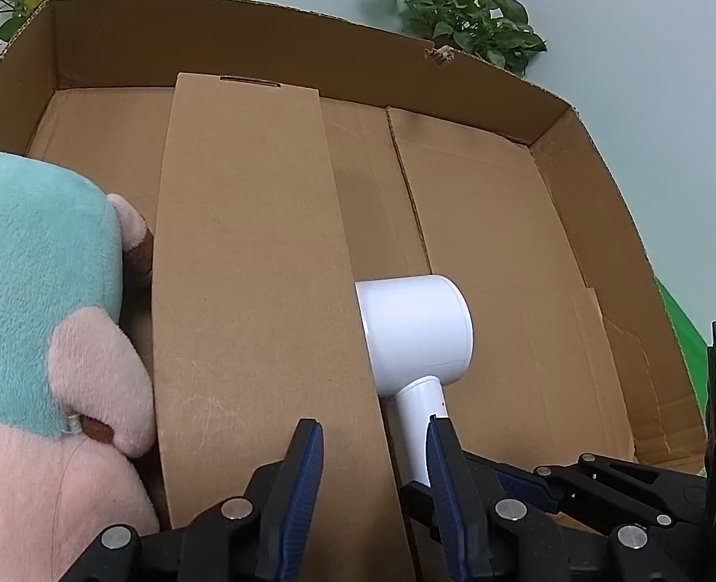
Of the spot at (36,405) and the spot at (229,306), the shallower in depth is the spot at (36,405).
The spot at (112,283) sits 11.8 cm from the camera.
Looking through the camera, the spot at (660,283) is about 59.5 cm away.
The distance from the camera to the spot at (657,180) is 58.6 cm.
